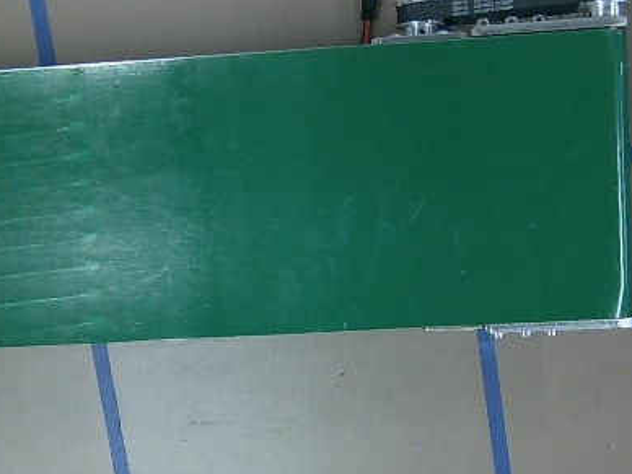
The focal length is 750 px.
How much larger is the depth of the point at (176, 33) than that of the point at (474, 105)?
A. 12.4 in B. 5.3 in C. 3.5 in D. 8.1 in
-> C.
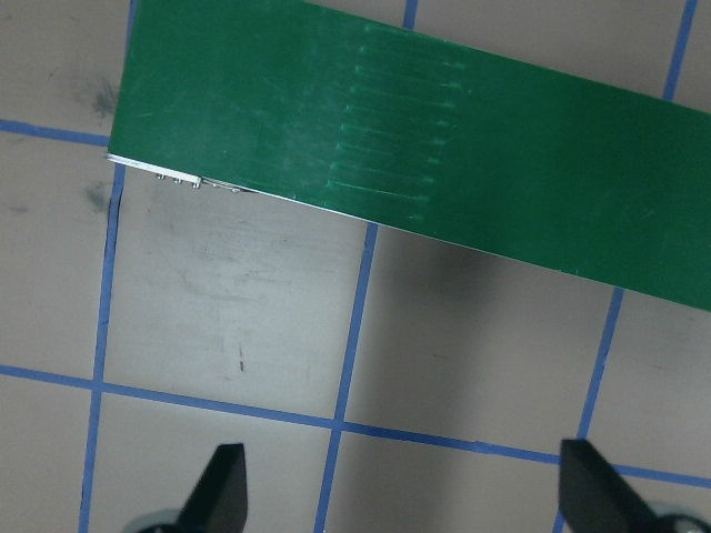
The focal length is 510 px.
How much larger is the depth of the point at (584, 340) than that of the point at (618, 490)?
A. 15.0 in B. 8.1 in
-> A.
